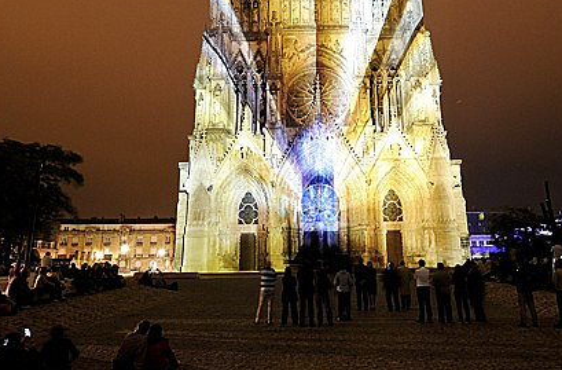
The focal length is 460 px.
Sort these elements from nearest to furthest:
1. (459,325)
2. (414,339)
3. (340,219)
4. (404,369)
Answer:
(404,369) → (414,339) → (459,325) → (340,219)

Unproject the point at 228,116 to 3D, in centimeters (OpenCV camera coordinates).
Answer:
(-401, -541, 3640)

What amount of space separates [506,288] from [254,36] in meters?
29.8

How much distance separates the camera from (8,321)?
1204cm

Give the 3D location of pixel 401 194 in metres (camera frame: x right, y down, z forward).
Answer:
(9.14, 0.69, 34.49)

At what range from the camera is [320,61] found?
4099cm

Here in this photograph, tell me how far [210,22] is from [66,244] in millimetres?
46073

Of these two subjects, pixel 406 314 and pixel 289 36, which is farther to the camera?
pixel 289 36

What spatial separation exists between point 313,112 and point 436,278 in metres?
27.5

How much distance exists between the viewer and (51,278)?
651 inches

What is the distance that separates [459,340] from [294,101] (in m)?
32.8

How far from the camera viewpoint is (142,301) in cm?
1850

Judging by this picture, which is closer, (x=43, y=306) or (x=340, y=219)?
(x=43, y=306)

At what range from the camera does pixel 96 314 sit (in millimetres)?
14989

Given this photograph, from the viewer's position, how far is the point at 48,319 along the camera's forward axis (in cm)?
1297

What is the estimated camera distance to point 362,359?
7.46 meters

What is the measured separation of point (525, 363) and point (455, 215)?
1138 inches

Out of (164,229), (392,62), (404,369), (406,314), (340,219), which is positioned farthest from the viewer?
(164,229)

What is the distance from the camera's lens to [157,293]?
68.7ft

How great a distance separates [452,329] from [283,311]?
3954mm

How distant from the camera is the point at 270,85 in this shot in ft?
127

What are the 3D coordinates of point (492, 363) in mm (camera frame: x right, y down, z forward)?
(3183, 2672, 6865)

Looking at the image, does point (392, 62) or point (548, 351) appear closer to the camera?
point (548, 351)
